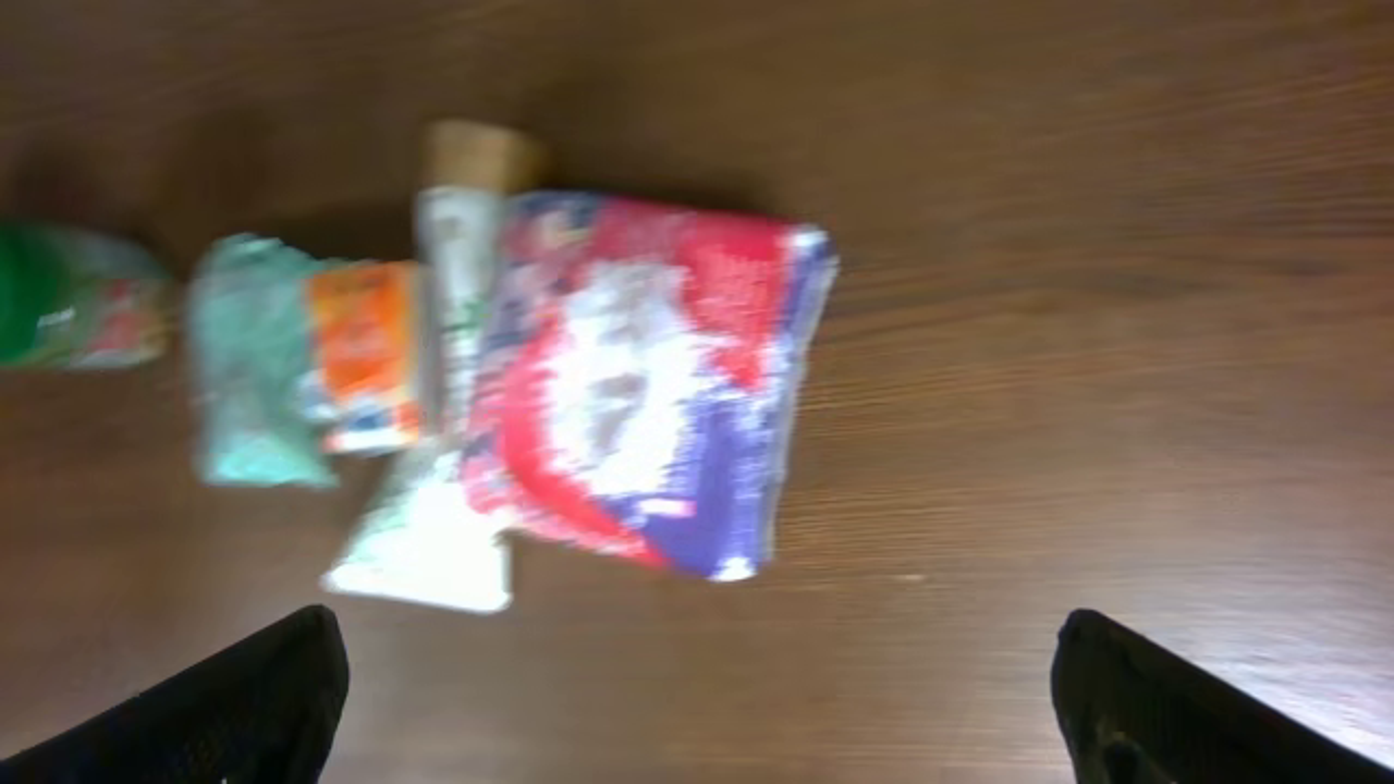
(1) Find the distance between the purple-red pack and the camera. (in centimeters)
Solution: About 25.2 cm from the camera.
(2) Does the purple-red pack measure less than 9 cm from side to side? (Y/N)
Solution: N
